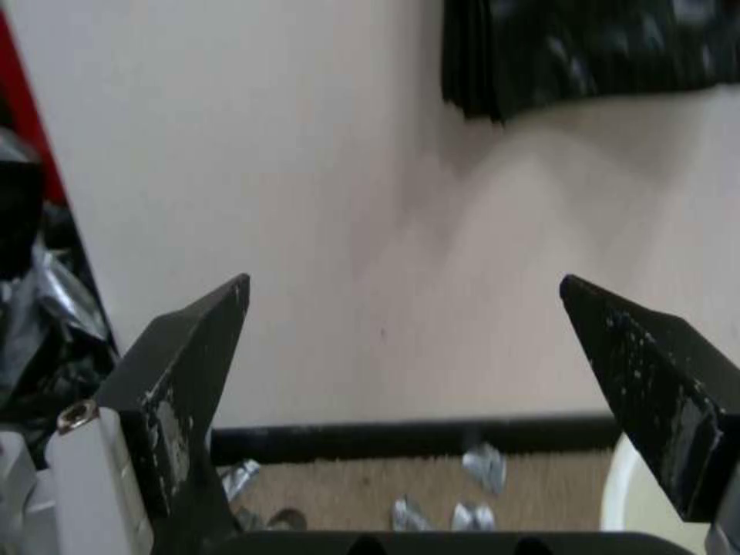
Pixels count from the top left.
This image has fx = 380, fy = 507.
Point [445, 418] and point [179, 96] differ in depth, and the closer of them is point [179, 96].
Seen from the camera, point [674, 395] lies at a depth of 7.8 centimeters.
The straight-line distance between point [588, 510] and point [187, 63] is 63.0 centimeters.
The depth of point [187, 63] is 39.0 centimeters.
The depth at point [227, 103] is 40.3 centimeters.
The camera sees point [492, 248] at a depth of 45.1 centimeters.
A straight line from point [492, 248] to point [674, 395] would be 38.4 centimeters long.
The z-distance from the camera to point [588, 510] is 49.6 centimeters.
